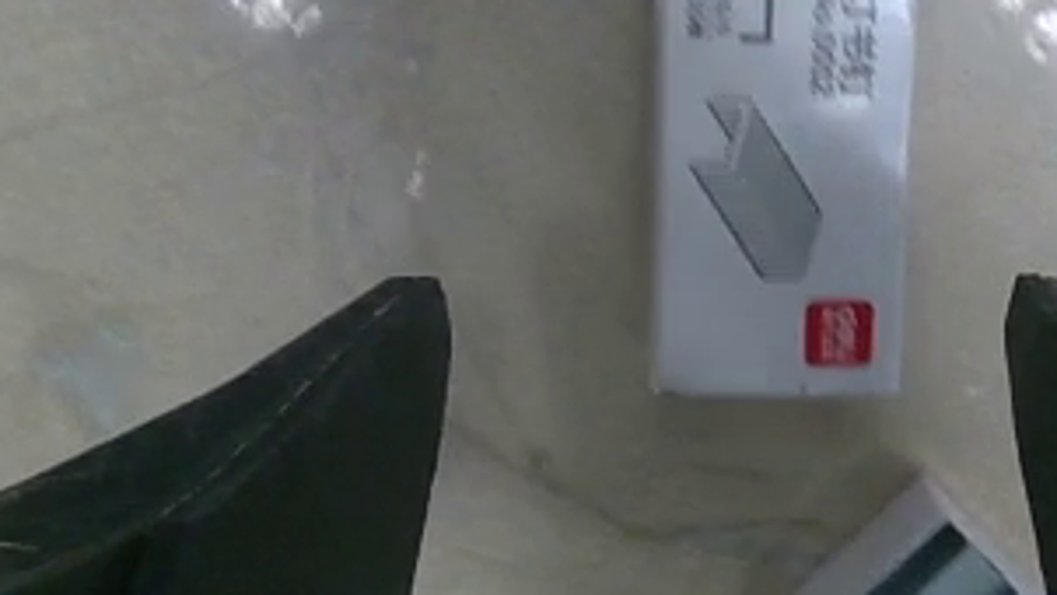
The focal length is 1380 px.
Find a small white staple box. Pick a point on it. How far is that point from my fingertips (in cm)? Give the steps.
Where the fingertips would meet: at (725, 310), depth ≈ 14.9 cm
Small white staple box: at (785, 54), depth ≈ 16.4 cm
Ahead = object depth - fingertip depth = 16.4 - 14.9 = 1.5 cm
Right of the fingertips ≈ 0.7 cm
Down from the fingertips ≈ -2.9 cm
Total distance = √(ahead² + right² + down²) = √(1.5² + 0.7² + (-2.9)²) = 3.3 cm
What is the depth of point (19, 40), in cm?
17.5
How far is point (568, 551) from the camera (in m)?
0.188
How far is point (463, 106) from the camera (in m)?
0.179
